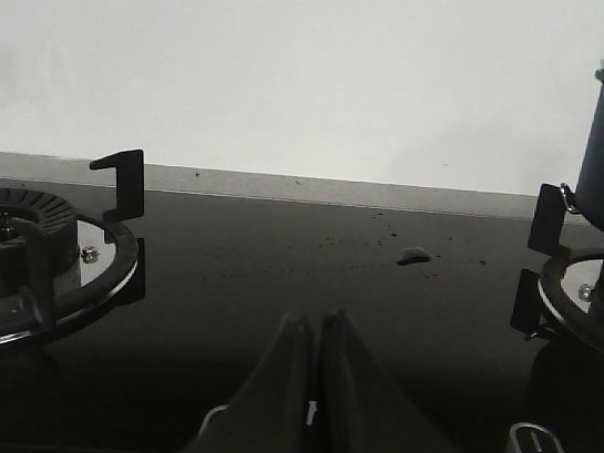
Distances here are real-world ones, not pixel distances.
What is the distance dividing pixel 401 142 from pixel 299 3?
17.1 cm

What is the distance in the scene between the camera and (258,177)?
0.562 metres

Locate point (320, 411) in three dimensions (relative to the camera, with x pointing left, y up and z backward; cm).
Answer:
(-0.3, -3.1, -9.5)

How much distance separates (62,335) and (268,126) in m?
0.322

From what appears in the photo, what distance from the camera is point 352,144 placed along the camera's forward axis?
0.564 m

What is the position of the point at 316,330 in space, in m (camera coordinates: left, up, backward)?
(-0.008, -0.057, -0.306)

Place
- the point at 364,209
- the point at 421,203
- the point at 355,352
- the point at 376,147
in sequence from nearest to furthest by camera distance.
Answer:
the point at 355,352 < the point at 364,209 < the point at 421,203 < the point at 376,147

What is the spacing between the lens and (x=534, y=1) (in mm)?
511

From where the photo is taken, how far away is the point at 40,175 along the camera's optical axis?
1.691ft

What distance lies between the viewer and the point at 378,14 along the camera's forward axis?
0.515 meters

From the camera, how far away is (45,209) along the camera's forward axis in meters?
0.351

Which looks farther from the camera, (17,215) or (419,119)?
(419,119)

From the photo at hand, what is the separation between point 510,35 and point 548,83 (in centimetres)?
6.4

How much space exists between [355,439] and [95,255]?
31.9 centimetres

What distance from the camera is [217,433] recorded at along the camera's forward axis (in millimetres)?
65

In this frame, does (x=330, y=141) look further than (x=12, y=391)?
Yes

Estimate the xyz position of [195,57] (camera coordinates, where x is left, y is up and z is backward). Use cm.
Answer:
(10.3, 16.5, -52.8)

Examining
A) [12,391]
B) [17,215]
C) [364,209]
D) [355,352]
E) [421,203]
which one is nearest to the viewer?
[355,352]

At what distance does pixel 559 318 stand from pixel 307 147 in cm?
31.4

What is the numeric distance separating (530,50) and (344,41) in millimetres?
185

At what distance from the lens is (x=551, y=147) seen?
0.566 m

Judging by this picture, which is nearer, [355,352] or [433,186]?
[355,352]

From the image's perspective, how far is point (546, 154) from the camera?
569 mm
